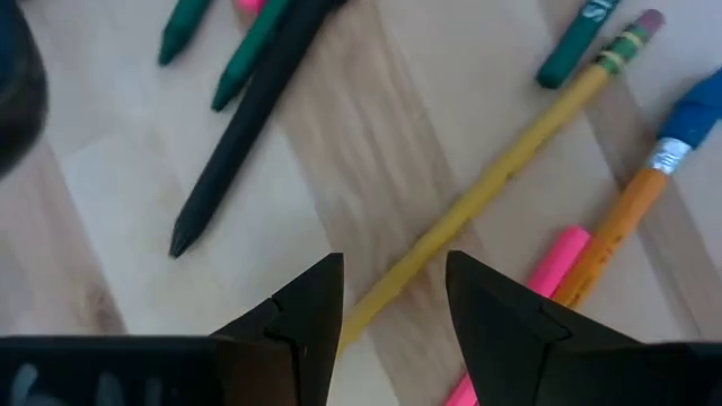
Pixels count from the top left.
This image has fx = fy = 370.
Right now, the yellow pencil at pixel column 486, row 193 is 0.037 meters from the gripper tips.
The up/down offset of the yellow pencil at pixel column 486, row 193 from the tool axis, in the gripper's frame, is 0.020 meters up.
